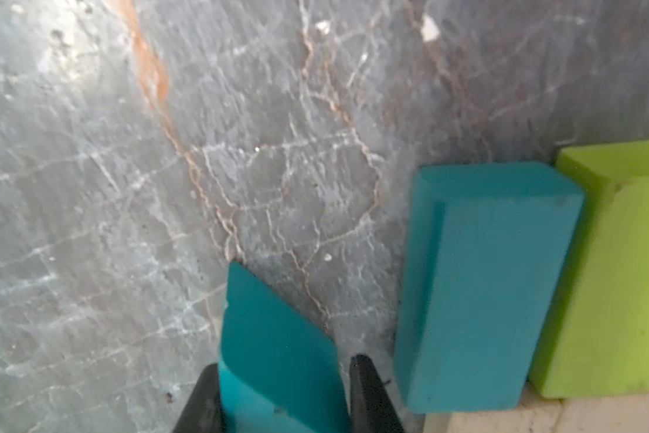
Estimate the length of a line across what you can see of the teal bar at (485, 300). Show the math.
Physical span ≈ 6.1 cm
Edge pixels: (472, 411), (503, 163)
Span in pixels = √((503 - 472)² + (411 - 163)²) = 250 px
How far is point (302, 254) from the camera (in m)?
0.099
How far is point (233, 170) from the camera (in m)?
0.089
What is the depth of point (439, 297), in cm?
8.6
